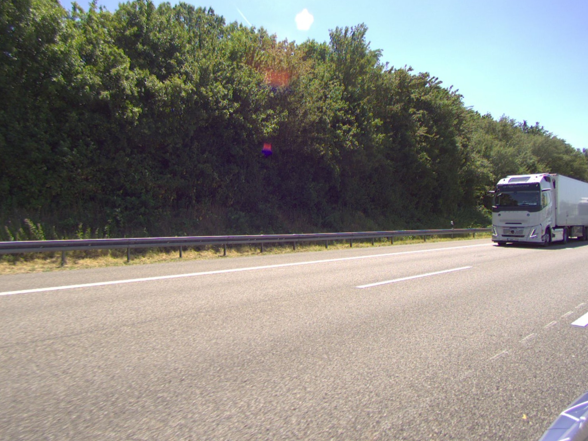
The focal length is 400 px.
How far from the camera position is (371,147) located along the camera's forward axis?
28.1 meters

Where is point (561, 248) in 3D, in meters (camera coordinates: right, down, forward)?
(12.60, 1.26, 20.17)

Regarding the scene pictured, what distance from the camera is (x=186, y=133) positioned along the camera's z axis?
19284mm

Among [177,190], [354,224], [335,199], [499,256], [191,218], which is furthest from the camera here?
[335,199]

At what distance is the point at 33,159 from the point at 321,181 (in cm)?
1564

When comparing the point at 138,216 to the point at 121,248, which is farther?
the point at 138,216

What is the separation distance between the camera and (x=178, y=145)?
18367 millimetres

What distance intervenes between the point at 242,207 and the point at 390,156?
16369 mm

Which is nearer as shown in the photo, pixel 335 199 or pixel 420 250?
pixel 420 250

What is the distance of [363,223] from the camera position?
27928mm

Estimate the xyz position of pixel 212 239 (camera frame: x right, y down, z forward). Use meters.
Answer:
(-3.10, 0.70, 14.83)

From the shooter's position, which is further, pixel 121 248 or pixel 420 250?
pixel 420 250

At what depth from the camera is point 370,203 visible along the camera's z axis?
2972 cm

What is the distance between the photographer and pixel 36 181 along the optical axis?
46.6ft

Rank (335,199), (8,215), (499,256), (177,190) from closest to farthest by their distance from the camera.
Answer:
(8,215) → (499,256) → (177,190) → (335,199)

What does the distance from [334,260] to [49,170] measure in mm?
11201

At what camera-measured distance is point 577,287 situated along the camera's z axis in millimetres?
9051

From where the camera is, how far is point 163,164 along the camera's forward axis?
20.0 meters

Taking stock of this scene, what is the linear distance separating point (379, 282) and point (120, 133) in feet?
42.0

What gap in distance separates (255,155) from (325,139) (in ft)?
14.7

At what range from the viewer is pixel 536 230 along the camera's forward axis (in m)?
22.1

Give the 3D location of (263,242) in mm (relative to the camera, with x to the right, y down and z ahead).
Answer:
(-1328, 905, 17115)

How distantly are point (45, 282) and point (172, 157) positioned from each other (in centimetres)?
1120
